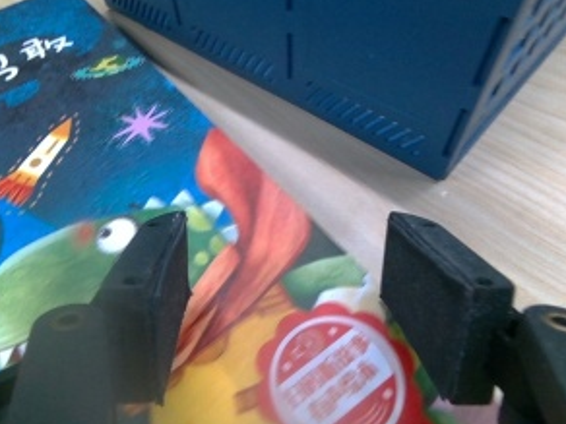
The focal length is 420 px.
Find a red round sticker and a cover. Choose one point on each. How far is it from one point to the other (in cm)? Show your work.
Red round sticker: pixel (347, 372), depth ≈ 9.2 cm
Cover: pixel (33, 132), depth ≈ 18.0 cm
Offset across the image ≈ 13.4 cm
Depth offset = 18.0 - 9.2 = 8.8 cm
Total distance = sqrt(offset across the image^2 + depth offset^2) = sqrt(13.4^2 + 8.8^2) = 16.0 cm
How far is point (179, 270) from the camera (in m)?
0.090
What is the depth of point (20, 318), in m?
0.111
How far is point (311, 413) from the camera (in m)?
0.088
